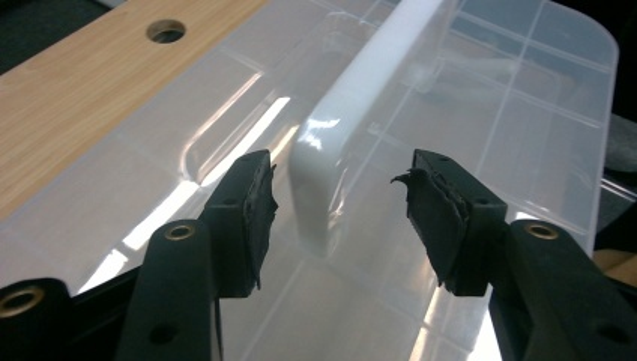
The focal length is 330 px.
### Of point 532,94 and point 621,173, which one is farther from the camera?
Point 621,173

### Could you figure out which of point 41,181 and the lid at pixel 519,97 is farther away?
The lid at pixel 519,97

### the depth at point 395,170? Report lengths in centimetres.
About 34.1 cm

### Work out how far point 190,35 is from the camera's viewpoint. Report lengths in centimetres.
About 42.0 cm

